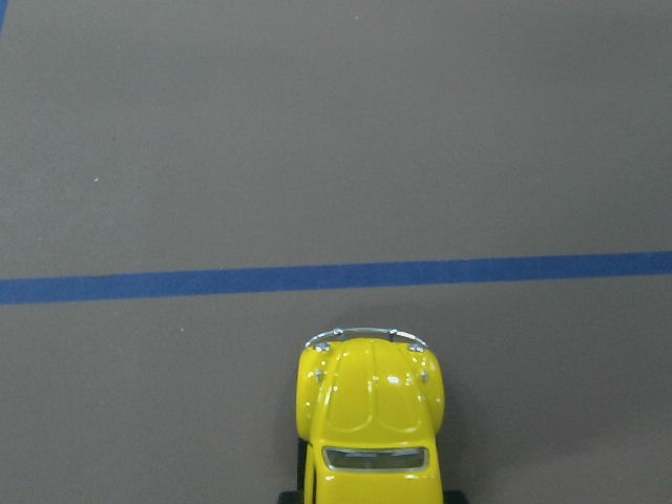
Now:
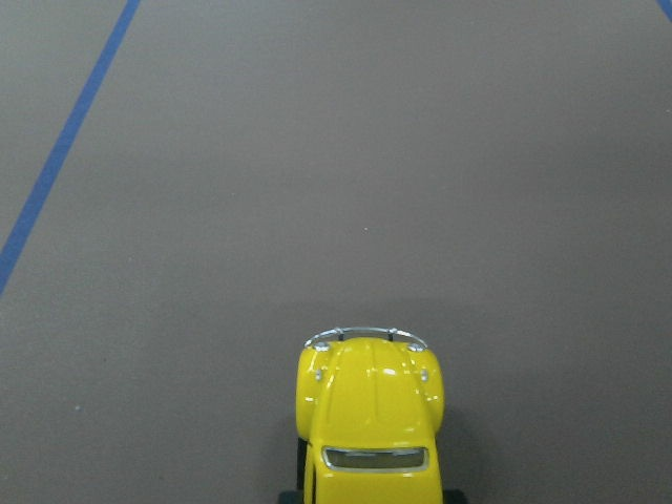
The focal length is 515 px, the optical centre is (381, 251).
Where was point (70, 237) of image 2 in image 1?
[52, 29]
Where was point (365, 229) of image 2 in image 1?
[357, 20]
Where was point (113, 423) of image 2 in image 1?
[136, 194]
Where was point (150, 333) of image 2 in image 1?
[157, 116]
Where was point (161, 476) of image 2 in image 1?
[190, 233]
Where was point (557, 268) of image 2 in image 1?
[538, 55]
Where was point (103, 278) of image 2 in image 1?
[97, 68]
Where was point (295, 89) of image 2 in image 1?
out of view
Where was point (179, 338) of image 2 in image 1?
[186, 120]
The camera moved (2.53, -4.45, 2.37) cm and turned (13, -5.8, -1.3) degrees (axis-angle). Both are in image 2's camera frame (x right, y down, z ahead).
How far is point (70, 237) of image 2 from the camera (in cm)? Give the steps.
Same point in image 1: (52, 29)
Lens distortion: small
Without the rotation = (52, 29) rotated by (-13, 5.8, 1.3) degrees = (143, 159)
Shift in y = 159 − 237 = -78 px
Pixels from centre = 159 − 251 = -92 px
Depth = (focal length × move down − pixels from centre × move ahead) / shift = (515 × (-4.45) − (-92) × 2.37) / (-78) = (-2291.75 − (-218.04)) / (-78) = -2073.71 / (-78) = 26.6 cm
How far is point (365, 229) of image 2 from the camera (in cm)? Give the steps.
Same point in image 1: (357, 20)
Lens distortion: small
Without the rotation = (357, 20) rotated by (-13, 5.8, 1.3) degrees = (413, 149)
Shift in y = 149 − 229 = -80 px
Pixels from centre = 149 − 251 = -102 px
Depth = (focal length × move down − pixels from centre × move ahead) / shift = (515 × (-4.45) − (-102) × 2.37) / (-80) = (-2291.75 − (-241.74)) / (-80) = -2050.01 / (-80) = 25.6 cm
